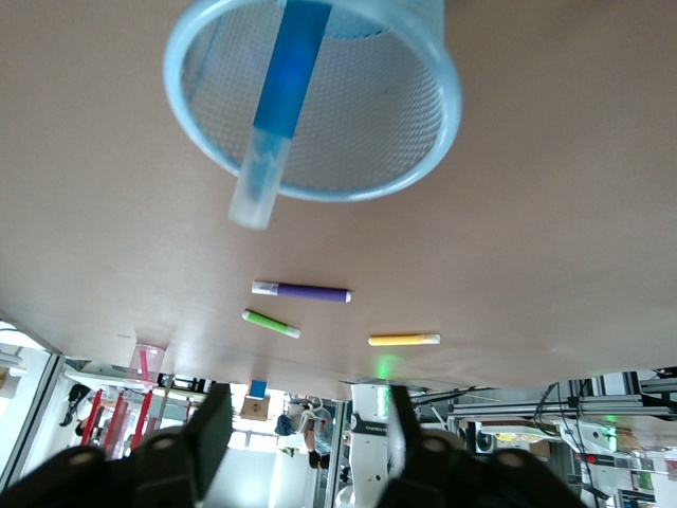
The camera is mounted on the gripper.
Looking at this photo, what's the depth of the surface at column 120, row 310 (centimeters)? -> ~79.6 cm
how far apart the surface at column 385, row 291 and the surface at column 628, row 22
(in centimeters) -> ~38.3 cm
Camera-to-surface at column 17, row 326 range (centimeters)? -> ~109.9 cm
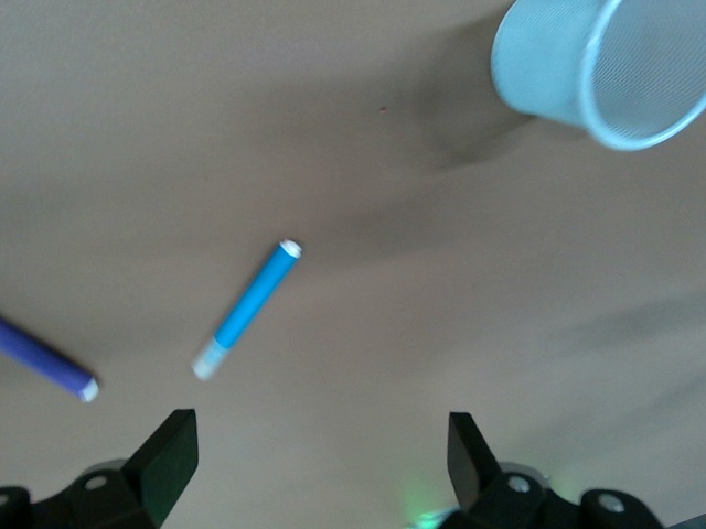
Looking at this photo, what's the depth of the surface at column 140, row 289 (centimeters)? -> ~30.4 cm
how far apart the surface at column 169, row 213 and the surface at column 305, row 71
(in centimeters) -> ~12.8 cm
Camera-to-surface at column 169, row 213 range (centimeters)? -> ~28.4 cm
